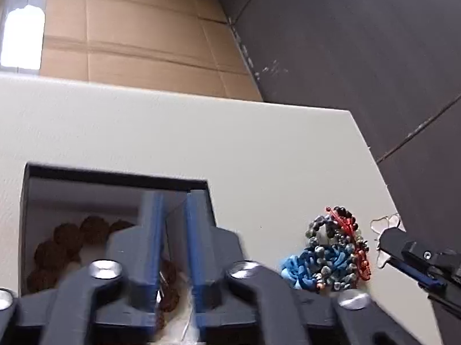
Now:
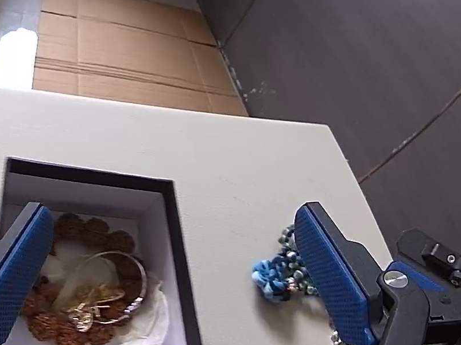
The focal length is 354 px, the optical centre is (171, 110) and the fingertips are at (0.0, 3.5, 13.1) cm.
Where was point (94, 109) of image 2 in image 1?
[113, 99]
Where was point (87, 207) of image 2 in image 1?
[112, 209]
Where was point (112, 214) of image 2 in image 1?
[139, 214]
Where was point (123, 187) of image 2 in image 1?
[153, 189]
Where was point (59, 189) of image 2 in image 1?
[84, 192]
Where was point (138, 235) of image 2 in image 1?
[166, 236]
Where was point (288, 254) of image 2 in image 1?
[316, 249]
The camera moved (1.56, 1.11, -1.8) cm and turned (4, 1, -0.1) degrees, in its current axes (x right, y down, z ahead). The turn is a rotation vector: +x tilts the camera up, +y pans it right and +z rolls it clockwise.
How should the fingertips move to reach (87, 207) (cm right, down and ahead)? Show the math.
Same point in image 1: (112, 209)
Lens distortion: small
With the camera's turn undone = (112, 209) rotated by (-4, -1, 0.1) degrees = (104, 236)
Parallax in y = 236 - 207 = 29 px
Pixels from centre = 236 - 110 = 126 px
Depth = (focal length * move down - pixels from centre * move ahead) / parallax = (354 * 1.11 - 126 * (-1.8)) / 29 = (392.94 - (-226.8)) / 29 = 619.74 / 29 = 21.4 cm
Right of the camera: about -5.3 cm
Down from the camera: about 6.2 cm
Offset = (right, down, depth) - fingertips = (-5.3, 6.2, 21.4) - (0.0, 3.5, 13.1) = (-5.3, 2.7, 8.3) cm
Is that point where the fingertips would close? no
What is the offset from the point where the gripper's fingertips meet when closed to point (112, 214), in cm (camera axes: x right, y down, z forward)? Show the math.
Same point in image 1: (139, 214)
Lens distortion: small
With the camera's turn undone = (139, 214) rotated by (-4, -1, 0.1) degrees = (132, 242)
Parallax in y = 242 - 214 = 28 px
Pixels from centre = 242 - 110 = 132 px
Depth = (focal length * move down - pixels from centre * move ahead) / parallax = (354 * 1.11 - 132 * (-1.8)) / 28 = (392.94 - (-237.6)) / 28 = 630.54 / 28 = 22.5 cm
Right of the camera: about -3.9 cm
Down from the camera: about 6.9 cm
Offset = (right, down, depth) - fingertips = (-3.9, 6.9, 22.5) - (0.0, 3.5, 13.1) = (-3.9, 3.4, 9.4) cm
Is that point where the fingertips would close? no
